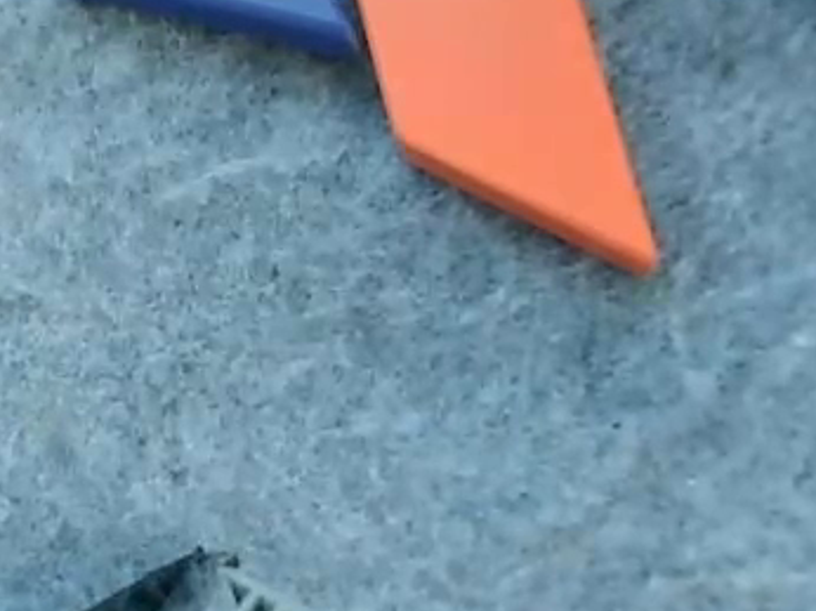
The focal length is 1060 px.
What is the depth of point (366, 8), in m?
0.132
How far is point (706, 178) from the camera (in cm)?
12.8
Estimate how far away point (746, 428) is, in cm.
12.5
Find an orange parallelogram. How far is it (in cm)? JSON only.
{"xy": [482, 46], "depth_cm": 12.8}
